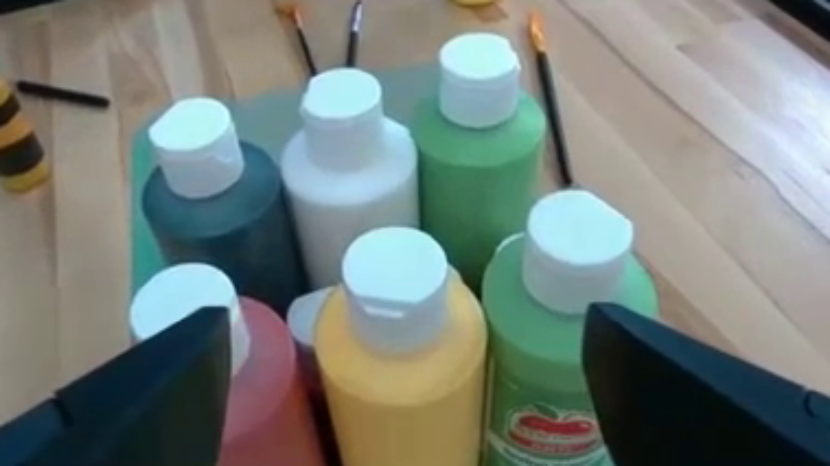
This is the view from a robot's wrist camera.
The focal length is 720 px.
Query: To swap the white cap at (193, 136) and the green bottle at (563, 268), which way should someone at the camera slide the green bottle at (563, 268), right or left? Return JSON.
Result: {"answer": "left"}
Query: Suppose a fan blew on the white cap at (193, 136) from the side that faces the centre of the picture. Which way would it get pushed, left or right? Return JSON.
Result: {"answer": "left"}
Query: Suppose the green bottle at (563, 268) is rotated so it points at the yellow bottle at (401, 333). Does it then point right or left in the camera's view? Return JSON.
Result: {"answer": "left"}
